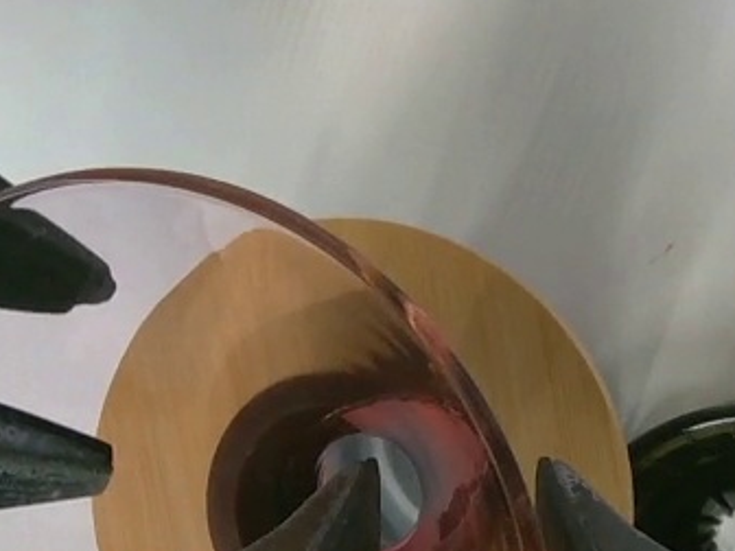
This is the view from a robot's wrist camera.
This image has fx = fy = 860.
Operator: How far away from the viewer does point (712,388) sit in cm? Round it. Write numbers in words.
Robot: twenty-eight centimetres
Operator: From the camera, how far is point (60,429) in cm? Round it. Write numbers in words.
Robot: thirteen centimetres
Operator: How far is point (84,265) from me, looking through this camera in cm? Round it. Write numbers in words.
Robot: sixteen centimetres
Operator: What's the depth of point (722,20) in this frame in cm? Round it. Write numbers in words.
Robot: twenty-nine centimetres
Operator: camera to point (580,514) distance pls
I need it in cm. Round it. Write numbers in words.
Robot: eleven centimetres
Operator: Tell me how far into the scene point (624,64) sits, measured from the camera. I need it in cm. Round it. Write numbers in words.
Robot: thirty centimetres
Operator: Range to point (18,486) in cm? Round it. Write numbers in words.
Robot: thirteen centimetres
